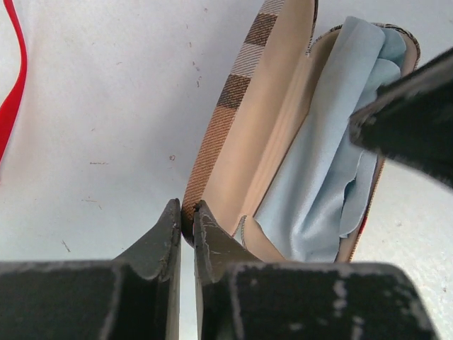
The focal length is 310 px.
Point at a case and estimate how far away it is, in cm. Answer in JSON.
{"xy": [262, 109], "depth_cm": 16.2}
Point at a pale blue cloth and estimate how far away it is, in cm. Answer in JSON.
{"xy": [312, 209], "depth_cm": 18.3}
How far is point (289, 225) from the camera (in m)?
0.184
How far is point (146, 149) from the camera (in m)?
0.224
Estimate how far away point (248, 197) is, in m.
0.184
